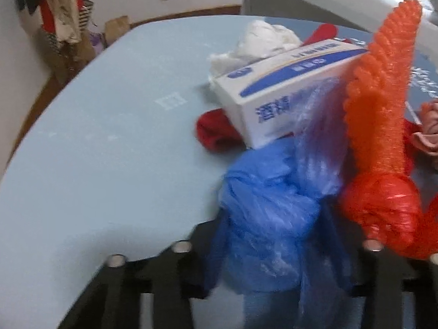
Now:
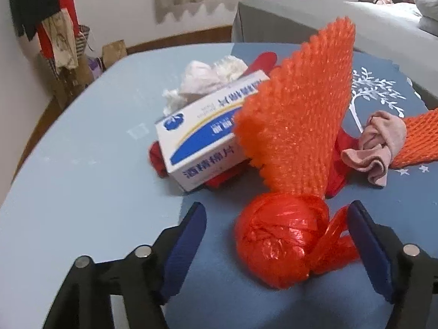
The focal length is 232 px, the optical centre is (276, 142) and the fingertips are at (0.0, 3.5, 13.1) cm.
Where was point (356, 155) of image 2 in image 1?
[425, 139]
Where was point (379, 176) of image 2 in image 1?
out of view
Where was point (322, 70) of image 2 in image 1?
[401, 50]
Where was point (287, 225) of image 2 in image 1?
[398, 210]
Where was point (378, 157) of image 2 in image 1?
out of view
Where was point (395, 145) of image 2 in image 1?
out of view
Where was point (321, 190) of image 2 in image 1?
[402, 173]
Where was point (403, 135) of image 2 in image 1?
out of view
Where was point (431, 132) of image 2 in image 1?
out of view
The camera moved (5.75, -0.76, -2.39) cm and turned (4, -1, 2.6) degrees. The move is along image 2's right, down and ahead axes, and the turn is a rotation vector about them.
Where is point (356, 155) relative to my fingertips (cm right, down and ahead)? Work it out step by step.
In image 1: (425, 139)
Lens distortion: too large to triangulate
Estimated depth: about 17.7 cm
Right of the camera: about 6.3 cm
Down from the camera: about 1.0 cm
From the fingertips = (right, down, depth) - fingertips = (6.3, 1.0, 17.7) - (0.0, 3.5, 13.1) = (6.3, -2.5, 4.6) cm
Between the fingers? no
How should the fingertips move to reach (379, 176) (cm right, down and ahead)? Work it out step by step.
In image 1: out of view, so can't triangulate
Estimated depth: about 17.3 cm
Right of the camera: about 8.3 cm
Down from the camera: about 2.7 cm
From the fingertips = (right, down, depth) - fingertips = (8.3, 2.7, 17.3) - (0.0, 3.5, 13.1) = (8.3, -0.8, 4.2) cm
Between the fingers? no
